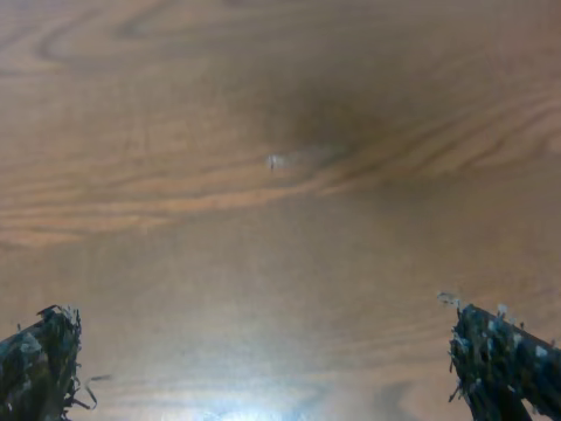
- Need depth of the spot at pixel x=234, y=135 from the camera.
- 0.403 metres
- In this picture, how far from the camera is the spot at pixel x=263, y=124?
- 0.404 metres
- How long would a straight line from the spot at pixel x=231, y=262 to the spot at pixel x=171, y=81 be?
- 0.218 metres
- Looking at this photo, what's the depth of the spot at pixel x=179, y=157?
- 0.401 metres
